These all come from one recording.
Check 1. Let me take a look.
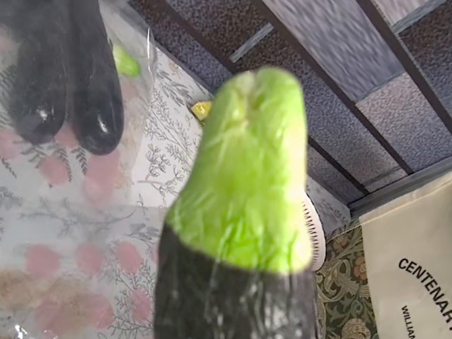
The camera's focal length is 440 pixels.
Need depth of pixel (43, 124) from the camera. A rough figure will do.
34 cm
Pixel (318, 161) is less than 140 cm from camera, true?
yes
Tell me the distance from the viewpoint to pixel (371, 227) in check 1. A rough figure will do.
57 cm
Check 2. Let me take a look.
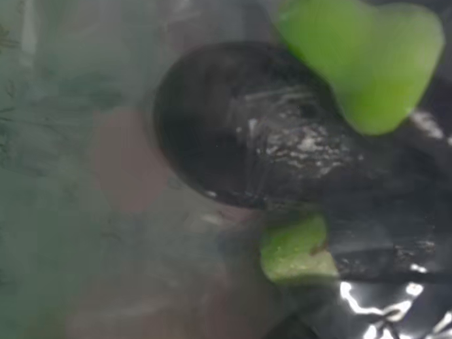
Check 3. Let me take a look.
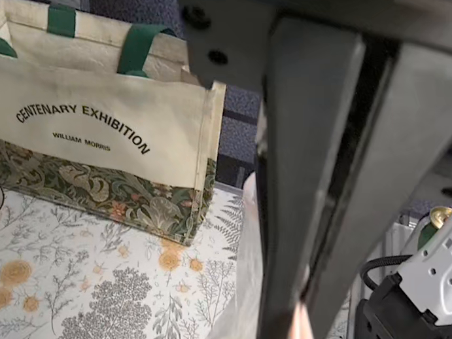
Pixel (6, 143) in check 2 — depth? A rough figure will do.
14 cm
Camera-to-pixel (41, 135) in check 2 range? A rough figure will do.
14 cm
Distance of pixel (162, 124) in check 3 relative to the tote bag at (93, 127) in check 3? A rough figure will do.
9 cm
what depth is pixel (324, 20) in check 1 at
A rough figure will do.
58 cm
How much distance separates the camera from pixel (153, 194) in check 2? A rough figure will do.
15 cm
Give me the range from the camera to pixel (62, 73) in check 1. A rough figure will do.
36 cm
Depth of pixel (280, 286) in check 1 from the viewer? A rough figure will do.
7 cm
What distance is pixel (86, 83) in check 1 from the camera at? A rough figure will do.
37 cm
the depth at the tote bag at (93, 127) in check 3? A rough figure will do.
58 cm
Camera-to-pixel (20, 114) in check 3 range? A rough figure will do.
59 cm
